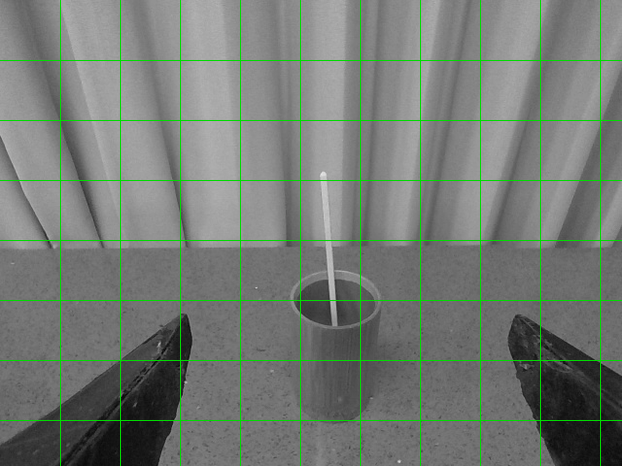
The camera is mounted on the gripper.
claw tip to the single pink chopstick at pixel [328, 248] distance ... 10.9 in.
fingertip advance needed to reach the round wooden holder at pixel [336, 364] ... 6.4 in.
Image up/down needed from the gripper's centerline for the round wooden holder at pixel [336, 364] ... Down.
